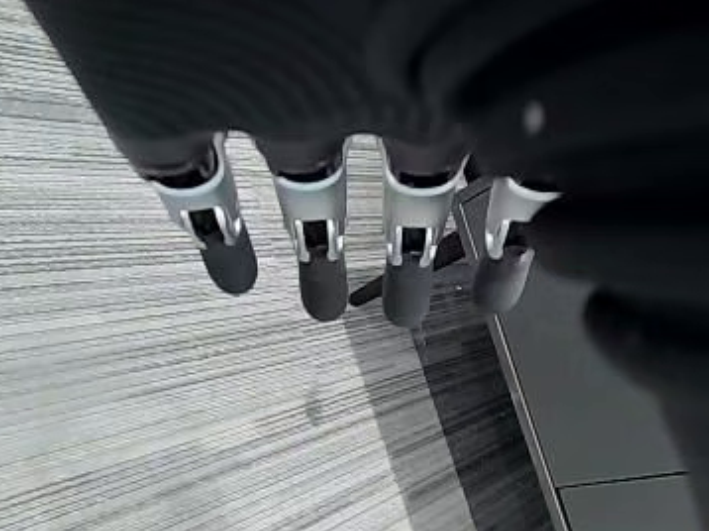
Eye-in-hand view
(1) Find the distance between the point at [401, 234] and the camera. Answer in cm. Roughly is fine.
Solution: 15 centimetres
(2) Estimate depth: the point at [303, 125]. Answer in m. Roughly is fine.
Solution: 0.09 metres
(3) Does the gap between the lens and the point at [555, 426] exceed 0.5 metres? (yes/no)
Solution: yes
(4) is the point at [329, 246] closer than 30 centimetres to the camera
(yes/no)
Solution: yes
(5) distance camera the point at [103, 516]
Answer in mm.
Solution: 595 millimetres
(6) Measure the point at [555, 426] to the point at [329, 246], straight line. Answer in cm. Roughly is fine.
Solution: 63 centimetres
